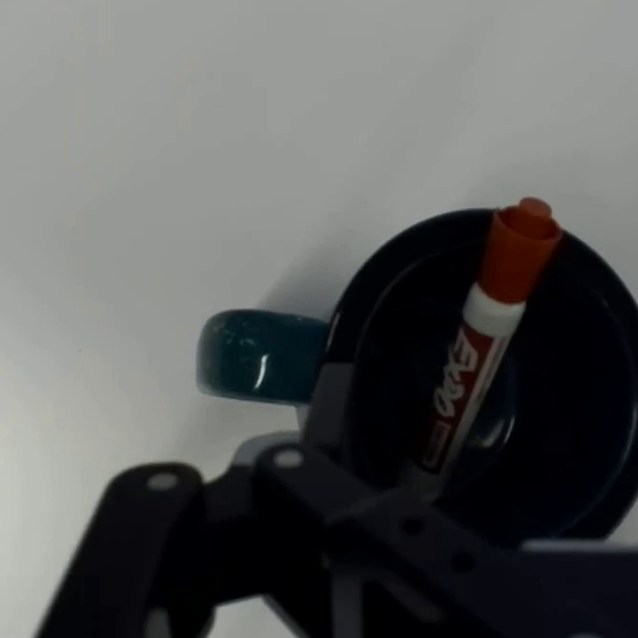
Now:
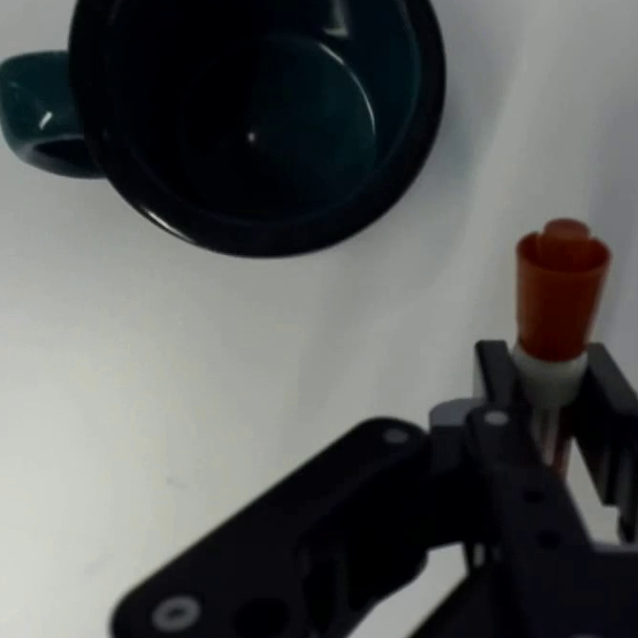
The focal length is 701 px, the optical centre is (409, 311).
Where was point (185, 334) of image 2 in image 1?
hidden
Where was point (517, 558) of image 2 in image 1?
on the gripper
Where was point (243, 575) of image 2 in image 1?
on the gripper
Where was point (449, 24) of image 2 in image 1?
hidden
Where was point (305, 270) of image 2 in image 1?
hidden
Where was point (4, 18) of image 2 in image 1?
[181, 216]
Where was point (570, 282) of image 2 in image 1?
moved
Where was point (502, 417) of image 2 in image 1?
on the gripper
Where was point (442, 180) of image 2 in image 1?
hidden
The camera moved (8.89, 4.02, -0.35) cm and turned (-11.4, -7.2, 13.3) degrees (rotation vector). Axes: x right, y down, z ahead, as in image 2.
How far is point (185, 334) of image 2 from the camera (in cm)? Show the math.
Match in image 1: hidden, so can't triangulate
Depth by eye ≈ 27.7 cm
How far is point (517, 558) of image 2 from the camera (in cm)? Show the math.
Match in image 1: it moves with the camera, so can't triangulate
Depth by eye ≈ 8.4 cm
